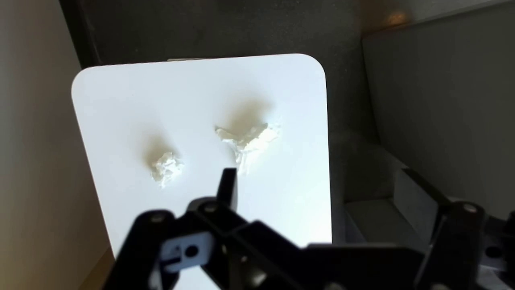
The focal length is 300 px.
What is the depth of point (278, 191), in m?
0.460
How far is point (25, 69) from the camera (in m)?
0.635
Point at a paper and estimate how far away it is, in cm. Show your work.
Pixel: (167, 168)
Edges: (154, 179), (177, 158)
Size in pixels = √((177 - 154)² + (179 - 158)²) = 31 px
True size ≈ 4.7 cm
Depth = focal length · true size / size in pixels = 300 · 4.7 / 31 = 45.5 cm
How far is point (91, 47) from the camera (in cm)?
95.1
